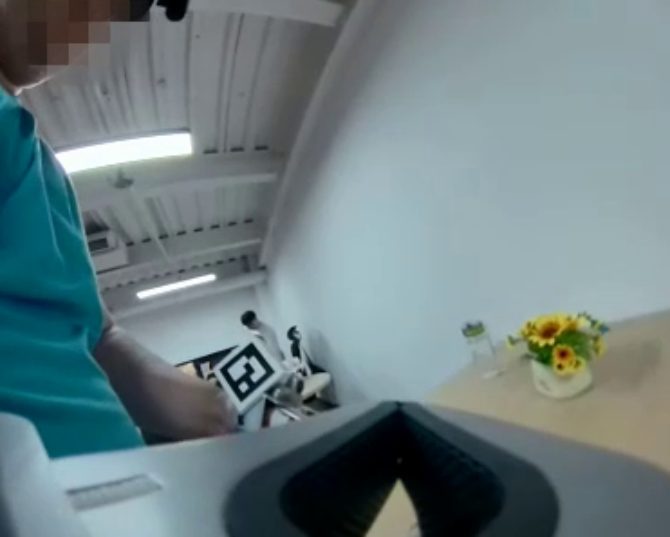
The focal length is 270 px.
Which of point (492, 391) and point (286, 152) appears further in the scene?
point (286, 152)

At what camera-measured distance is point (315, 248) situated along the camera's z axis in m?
2.56

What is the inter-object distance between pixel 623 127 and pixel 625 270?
1.313ft

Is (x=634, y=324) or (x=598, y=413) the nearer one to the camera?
(x=598, y=413)

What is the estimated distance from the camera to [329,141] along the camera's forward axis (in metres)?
1.90

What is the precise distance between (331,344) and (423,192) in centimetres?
204.9

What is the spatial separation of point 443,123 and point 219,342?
491.5 centimetres

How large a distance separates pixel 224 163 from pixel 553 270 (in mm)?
2781

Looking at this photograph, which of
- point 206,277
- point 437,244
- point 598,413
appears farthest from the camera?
point 206,277

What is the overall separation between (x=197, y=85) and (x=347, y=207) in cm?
146.5

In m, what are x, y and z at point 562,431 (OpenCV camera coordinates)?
(0.350, 0.266, 0.297)

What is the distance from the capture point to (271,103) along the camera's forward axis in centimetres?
220.7

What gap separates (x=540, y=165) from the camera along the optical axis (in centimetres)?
67.2

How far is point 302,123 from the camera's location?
1985 mm

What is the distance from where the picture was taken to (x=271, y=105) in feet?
7.30

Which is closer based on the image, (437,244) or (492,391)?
(492,391)

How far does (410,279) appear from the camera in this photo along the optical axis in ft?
4.68

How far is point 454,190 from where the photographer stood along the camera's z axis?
1.03 metres

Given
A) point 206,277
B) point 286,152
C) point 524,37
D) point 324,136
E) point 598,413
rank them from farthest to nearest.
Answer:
point 206,277
point 286,152
point 324,136
point 524,37
point 598,413

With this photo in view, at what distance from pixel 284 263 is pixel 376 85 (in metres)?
2.66

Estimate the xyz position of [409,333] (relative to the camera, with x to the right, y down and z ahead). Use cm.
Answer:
(43.5, 39.3, 156.0)

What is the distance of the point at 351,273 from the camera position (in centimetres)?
203.9

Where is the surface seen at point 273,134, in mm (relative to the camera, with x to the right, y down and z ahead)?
(-635, -1301, 2583)
